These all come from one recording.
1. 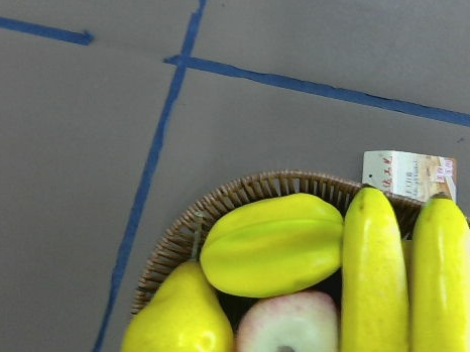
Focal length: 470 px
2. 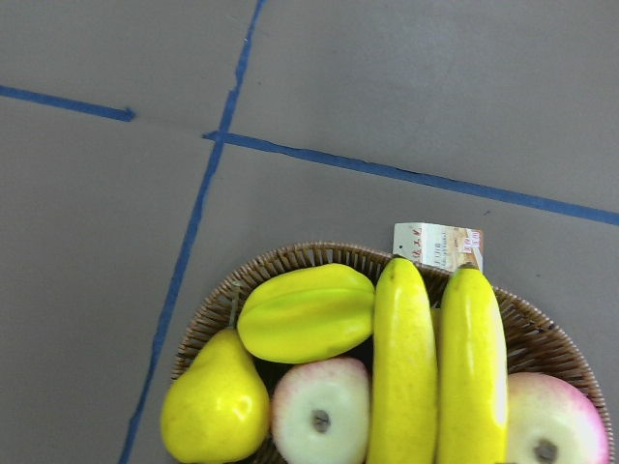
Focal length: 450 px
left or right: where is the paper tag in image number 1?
right

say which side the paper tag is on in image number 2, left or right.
right

